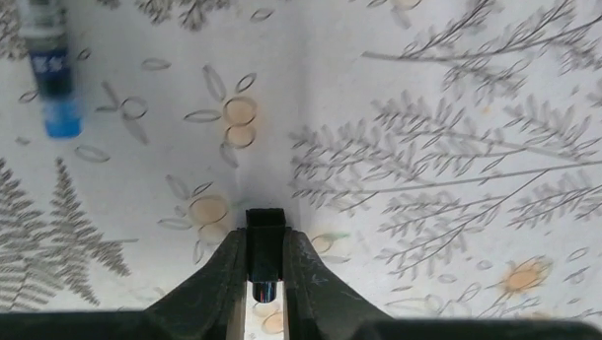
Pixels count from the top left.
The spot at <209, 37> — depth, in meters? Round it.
Roughly 0.12 m from the viewpoint.
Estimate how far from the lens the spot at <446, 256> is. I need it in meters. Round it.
Looks like 0.17 m.
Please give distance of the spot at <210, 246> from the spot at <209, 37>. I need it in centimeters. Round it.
They're about 7 cm apart.
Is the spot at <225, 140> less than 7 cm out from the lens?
No.
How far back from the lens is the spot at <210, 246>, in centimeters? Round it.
Approximately 15 cm.
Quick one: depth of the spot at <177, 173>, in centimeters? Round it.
Approximately 14 cm.
